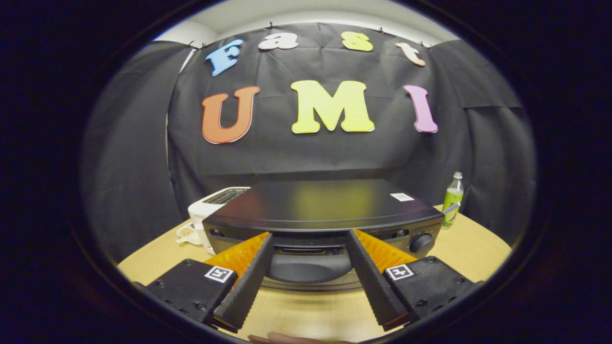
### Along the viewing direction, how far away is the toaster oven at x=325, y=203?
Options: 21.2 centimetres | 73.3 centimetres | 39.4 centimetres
21.2 centimetres

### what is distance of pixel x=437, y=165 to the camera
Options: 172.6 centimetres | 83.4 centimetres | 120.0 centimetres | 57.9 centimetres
57.9 centimetres

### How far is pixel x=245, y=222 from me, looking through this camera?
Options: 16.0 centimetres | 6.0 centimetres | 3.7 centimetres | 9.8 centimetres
16.0 centimetres

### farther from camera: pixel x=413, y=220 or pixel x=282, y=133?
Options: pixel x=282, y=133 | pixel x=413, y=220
pixel x=282, y=133

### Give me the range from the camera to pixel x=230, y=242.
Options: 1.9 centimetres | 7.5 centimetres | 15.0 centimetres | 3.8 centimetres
15.0 centimetres

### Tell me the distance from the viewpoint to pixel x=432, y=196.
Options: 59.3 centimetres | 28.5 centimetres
59.3 centimetres

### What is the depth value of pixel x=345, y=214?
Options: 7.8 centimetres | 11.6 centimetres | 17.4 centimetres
17.4 centimetres

